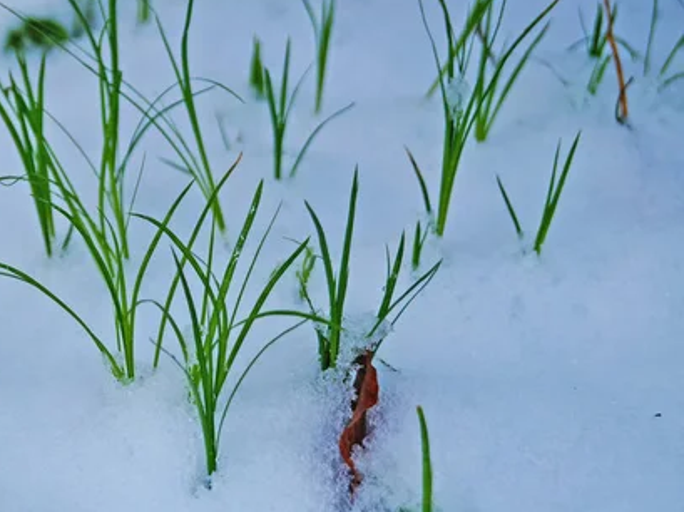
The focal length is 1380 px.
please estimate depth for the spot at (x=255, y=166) 541 mm
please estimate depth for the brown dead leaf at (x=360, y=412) 424 mm
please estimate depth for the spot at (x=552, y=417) 437 mm
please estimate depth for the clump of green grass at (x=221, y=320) 452 mm
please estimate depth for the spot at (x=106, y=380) 463 mm
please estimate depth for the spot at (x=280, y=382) 457 mm
